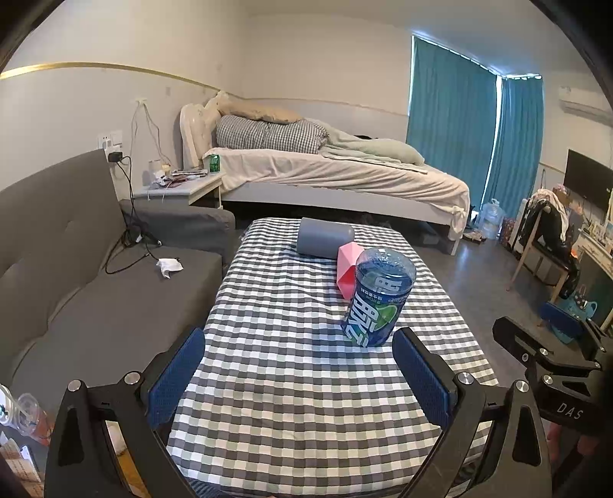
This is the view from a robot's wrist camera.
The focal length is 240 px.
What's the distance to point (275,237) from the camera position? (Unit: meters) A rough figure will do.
0.52

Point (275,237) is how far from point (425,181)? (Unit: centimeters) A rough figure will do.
137

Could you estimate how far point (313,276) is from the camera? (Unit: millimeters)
404

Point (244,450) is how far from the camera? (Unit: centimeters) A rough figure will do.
16

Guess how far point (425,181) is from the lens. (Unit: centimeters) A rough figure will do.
139

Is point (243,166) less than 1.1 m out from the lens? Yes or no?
no

